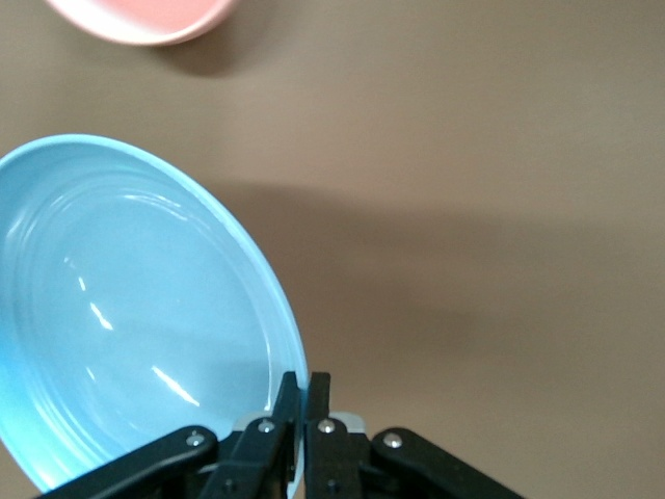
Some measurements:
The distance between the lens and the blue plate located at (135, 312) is 7.3 in.
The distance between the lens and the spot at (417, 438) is 4.4 in.
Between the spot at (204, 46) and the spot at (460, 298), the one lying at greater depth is the spot at (460, 298).
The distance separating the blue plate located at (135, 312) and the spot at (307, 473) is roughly 5.1 in.
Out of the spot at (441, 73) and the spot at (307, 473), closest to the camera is the spot at (307, 473).
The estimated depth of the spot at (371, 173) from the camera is 12.1 in.
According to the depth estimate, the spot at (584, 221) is 12.4 in from the camera.
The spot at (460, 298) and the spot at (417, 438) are 9.2 in apart.
